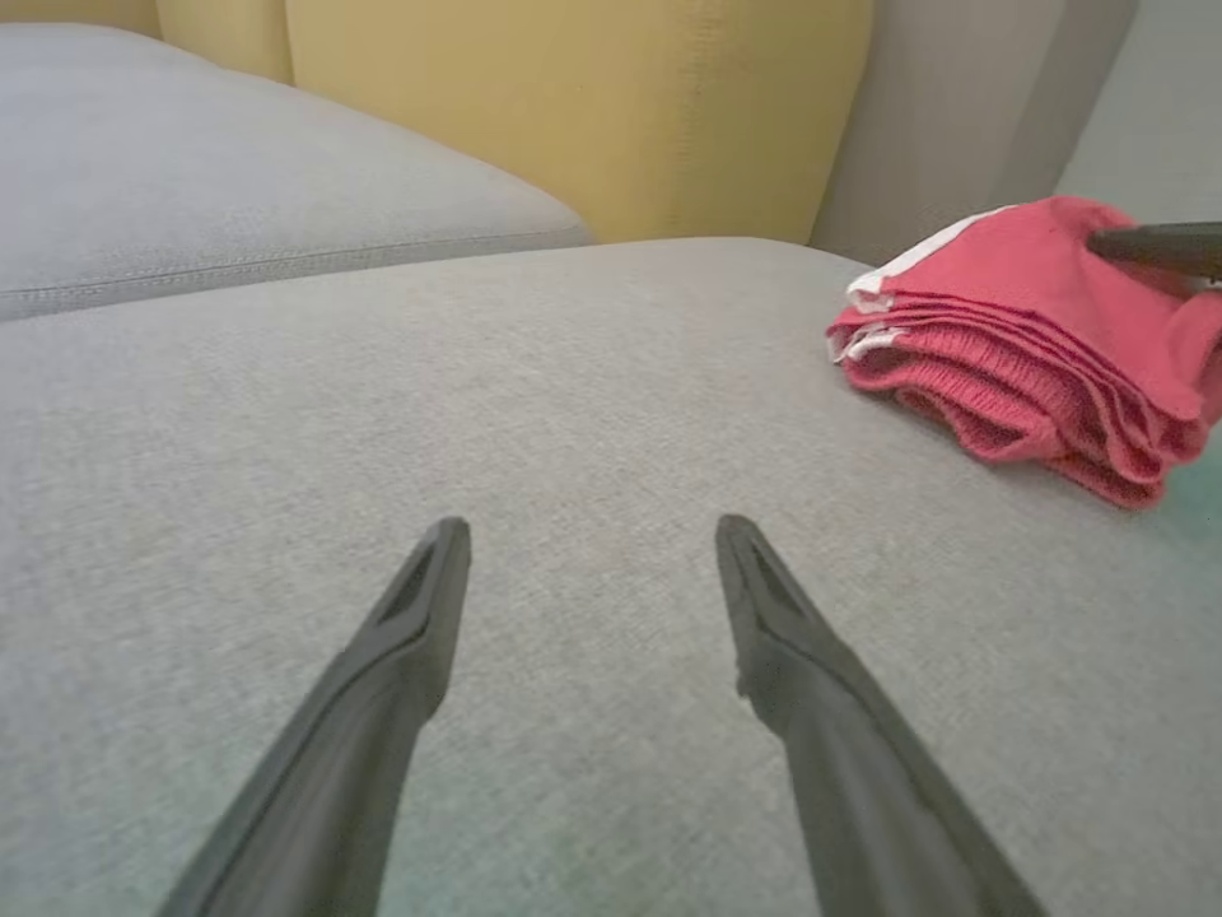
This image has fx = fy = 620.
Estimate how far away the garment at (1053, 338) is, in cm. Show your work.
Physical span ≈ 13.7 cm
Endpoints: (905, 253), (1211, 429)
Span in pixels = √((1211 − 905)² + (429 − 253)²) = 353 px
Depth = focal length × physical span / span in pixels = 620 × 13.7 / 353 = 24.1 cm
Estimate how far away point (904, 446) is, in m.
0.24
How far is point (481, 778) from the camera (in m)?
0.12
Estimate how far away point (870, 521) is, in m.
0.20
